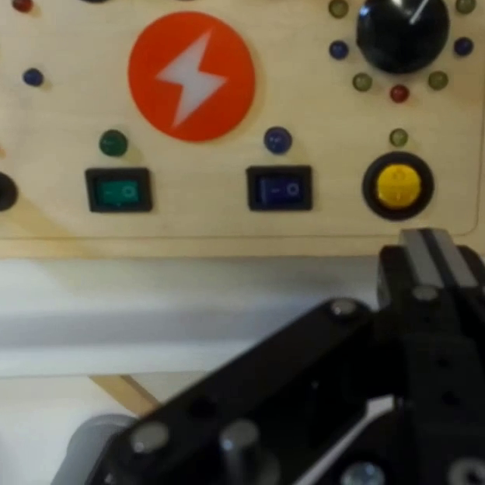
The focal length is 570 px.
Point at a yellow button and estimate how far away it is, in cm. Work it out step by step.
Location: (399, 186)
Edges: (375, 186), (421, 186)
Size in pixels = 421 - 375 = 46 px
True size ≈ 1.4 cm
Depth = focal length * true size / size in pixels = 570 * 1.4 / 46 = 17.3 cm
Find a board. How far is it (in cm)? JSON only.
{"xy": [193, 166], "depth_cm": 18.6}
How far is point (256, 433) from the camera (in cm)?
8.9
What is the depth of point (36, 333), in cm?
22.3
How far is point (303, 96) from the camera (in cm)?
17.7
